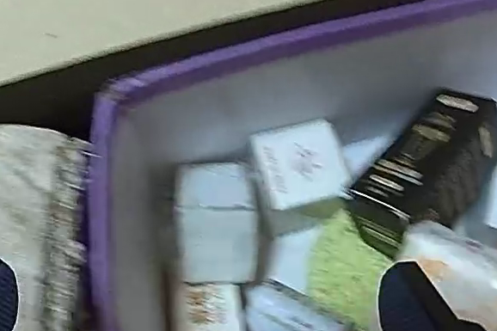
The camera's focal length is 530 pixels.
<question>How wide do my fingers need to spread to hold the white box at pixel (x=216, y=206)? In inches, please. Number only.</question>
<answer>1.3</answer>
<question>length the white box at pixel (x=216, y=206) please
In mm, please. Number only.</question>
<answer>54</answer>
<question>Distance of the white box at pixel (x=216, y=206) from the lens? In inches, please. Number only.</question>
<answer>8.6</answer>
